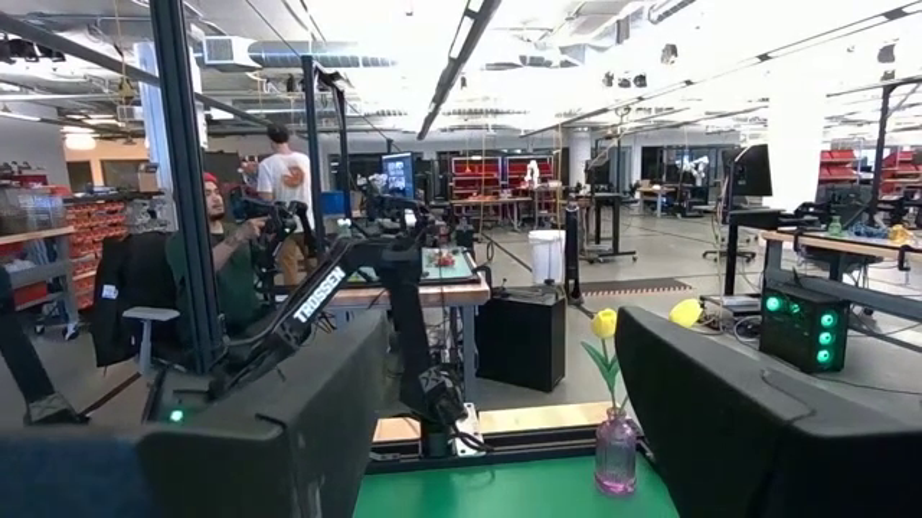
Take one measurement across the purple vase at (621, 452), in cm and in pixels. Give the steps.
Actual size ≈ 5.9 cm
Opposite edges: (597, 451), (636, 453)
Size in pixels = √((636 - 597)² + (453 - 451)²) = 39 px
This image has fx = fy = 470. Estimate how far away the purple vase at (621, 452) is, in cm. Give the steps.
Distance = focal length × actual size / size in pixels = 470 × 5.9 / 39 = 71.1 cm
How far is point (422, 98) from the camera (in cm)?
507.7
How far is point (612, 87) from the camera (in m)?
5.017
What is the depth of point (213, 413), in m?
0.061
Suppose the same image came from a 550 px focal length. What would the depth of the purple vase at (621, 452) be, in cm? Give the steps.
Distance = focal length × actual size / size in pixels = 550 × 5.9 / 39 = 83.2 cm
